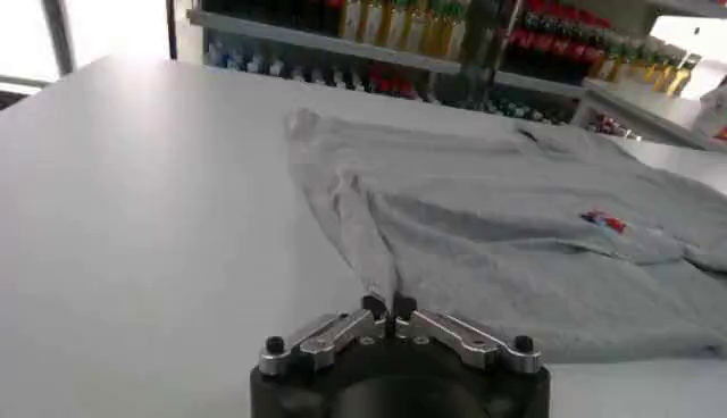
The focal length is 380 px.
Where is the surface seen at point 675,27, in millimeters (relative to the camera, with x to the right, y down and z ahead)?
(1175, -703, 1410)

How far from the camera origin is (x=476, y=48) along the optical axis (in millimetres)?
1229

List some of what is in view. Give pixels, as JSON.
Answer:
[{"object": "grey shirt", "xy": [511, 239]}]

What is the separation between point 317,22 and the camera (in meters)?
1.24

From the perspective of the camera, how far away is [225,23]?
1.12 meters

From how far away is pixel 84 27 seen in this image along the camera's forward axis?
164.8 cm

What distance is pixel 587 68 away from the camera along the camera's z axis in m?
1.25

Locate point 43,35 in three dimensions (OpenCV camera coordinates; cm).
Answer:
(-142.5, -79.1, 165.6)

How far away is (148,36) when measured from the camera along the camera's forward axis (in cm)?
170.3

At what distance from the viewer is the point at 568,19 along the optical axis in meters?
1.24

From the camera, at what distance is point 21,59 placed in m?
1.71
